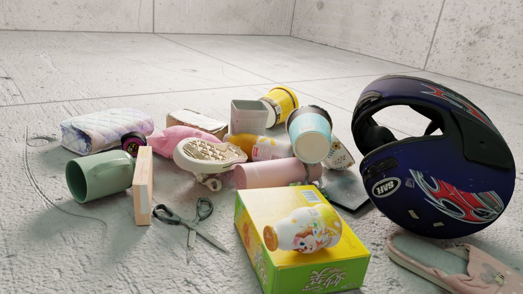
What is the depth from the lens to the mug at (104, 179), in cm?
70.2
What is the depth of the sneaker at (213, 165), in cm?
79.7
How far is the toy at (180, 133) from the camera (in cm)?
86.4
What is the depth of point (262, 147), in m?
0.89
